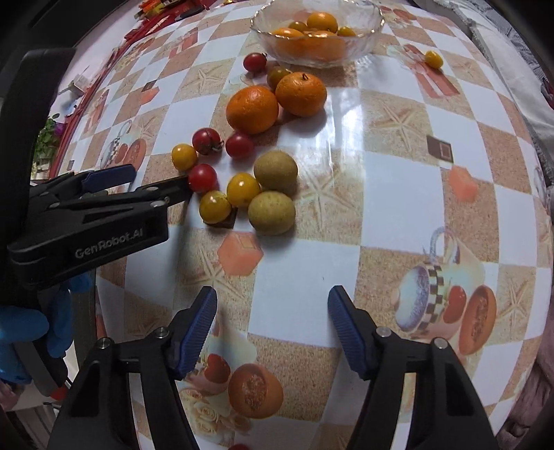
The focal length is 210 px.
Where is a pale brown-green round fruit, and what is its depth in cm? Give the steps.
Location: (272, 213)
Edge pixels: (248, 213), (295, 213)
Size in pixels = 295 − 248 = 47 px
Real size ≈ 2.7 cm
Depth = focal length × real size ÷ size in pixels = 210 × 2.7 ÷ 47 = 12.1 cm
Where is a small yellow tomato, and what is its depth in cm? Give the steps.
Location: (243, 186)
Edge pixels: (229, 202), (253, 177)
Size in pixels = √((253 − 229)² + (202 − 177)²) = 35 px
Real size ≈ 2.2 cm
Depth = focal length × real size ÷ size in pixels = 210 × 2.2 ÷ 35 = 13.2 cm
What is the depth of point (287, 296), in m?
0.128
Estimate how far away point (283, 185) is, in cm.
12.3
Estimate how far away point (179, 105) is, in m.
0.178
